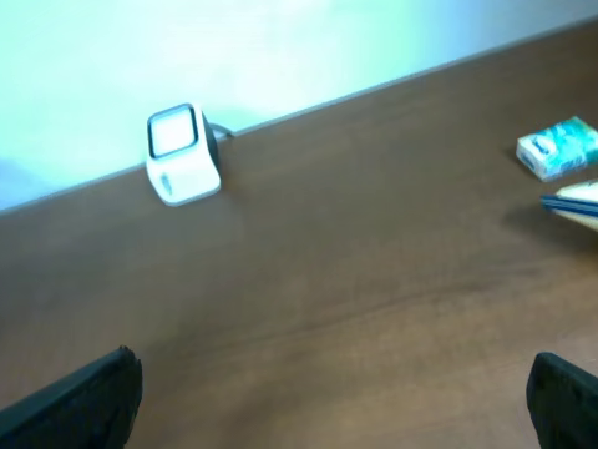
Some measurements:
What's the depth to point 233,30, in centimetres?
58.9 cm

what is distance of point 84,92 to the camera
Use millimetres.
630 mm

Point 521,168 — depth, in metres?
0.440 m

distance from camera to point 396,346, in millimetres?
346 mm

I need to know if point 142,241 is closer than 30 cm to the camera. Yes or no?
no

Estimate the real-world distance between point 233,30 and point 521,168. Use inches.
17.1 in

